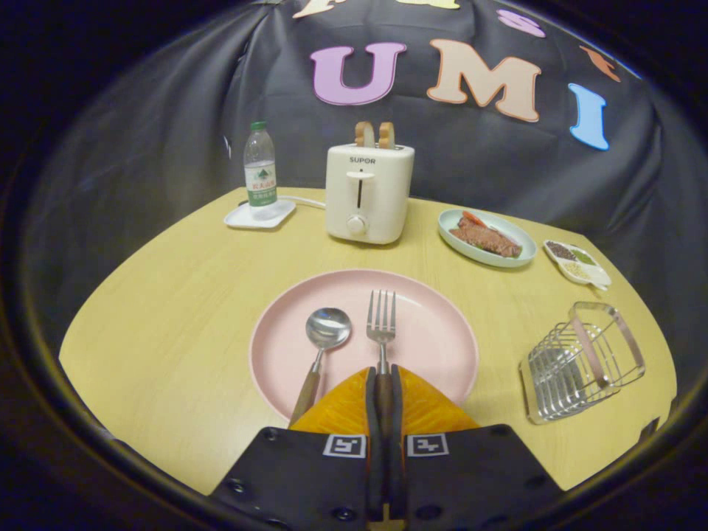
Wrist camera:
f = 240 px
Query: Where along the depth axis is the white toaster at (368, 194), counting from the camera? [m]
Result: 0.335 m
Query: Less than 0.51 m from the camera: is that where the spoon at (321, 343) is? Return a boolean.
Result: True
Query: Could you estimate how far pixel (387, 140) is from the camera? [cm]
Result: 35.5 cm
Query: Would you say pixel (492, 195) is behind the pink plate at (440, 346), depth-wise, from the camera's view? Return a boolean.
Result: True
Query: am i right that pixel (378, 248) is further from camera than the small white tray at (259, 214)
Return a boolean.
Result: False
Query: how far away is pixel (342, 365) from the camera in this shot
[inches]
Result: 8.1 in
